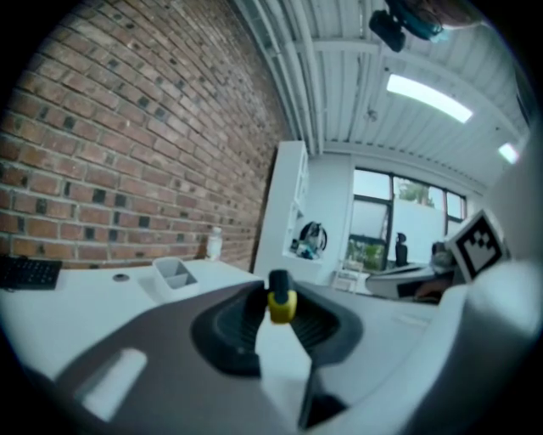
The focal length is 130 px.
Seen from the camera, which is farther off, point (217, 268) or point (361, 144)? -> point (361, 144)
From where this photo was taken, how far away is point (159, 216), in cm? Round it. -> 41
What's the depth of point (206, 265) in this frame, in cm? Round it. -> 55
